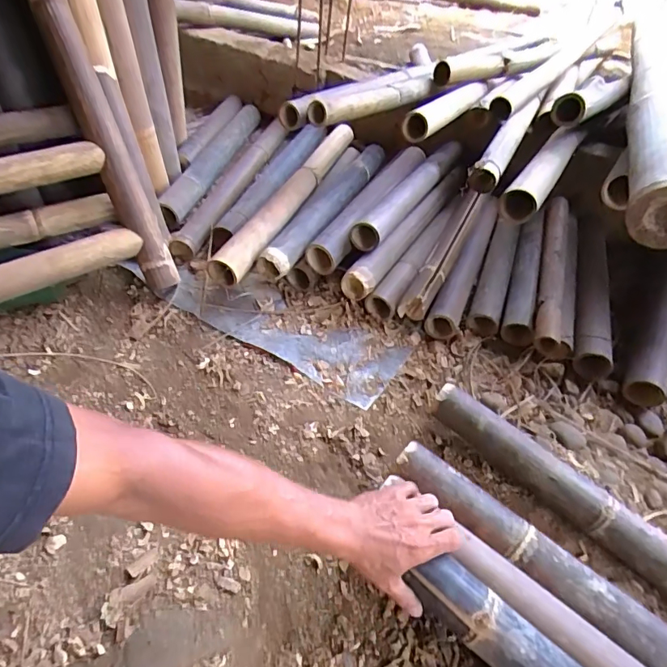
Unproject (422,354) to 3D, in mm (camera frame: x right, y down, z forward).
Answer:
(163, 38, 857)

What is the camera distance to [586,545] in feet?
2.065

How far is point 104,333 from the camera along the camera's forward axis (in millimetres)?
801

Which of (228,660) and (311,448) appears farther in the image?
(311,448)

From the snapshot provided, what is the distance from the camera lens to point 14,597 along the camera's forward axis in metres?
0.510

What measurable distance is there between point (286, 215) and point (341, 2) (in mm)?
1825

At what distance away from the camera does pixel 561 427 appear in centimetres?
76.4

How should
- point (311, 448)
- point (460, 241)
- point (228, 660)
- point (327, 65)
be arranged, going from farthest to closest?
1. point (327, 65)
2. point (460, 241)
3. point (311, 448)
4. point (228, 660)

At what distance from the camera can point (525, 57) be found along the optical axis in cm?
120.9

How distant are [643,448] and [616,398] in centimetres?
10.2

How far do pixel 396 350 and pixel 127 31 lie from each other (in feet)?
2.483

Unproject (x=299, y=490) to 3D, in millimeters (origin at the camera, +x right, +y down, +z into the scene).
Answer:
(-33, 148, 437)

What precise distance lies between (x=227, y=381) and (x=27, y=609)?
1.231 ft

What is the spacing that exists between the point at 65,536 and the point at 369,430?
425 mm

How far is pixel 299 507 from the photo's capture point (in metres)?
0.428

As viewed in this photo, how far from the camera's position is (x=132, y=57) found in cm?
87.0

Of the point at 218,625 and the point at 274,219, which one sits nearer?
the point at 218,625

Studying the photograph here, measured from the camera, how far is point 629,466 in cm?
72.6

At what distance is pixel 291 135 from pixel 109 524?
1.073 m

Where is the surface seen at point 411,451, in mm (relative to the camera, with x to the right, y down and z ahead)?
(104, 158, 625)

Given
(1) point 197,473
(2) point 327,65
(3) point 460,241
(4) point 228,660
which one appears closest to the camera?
(1) point 197,473

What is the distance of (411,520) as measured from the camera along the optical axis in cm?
49.6

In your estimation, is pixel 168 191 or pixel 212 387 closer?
pixel 212 387
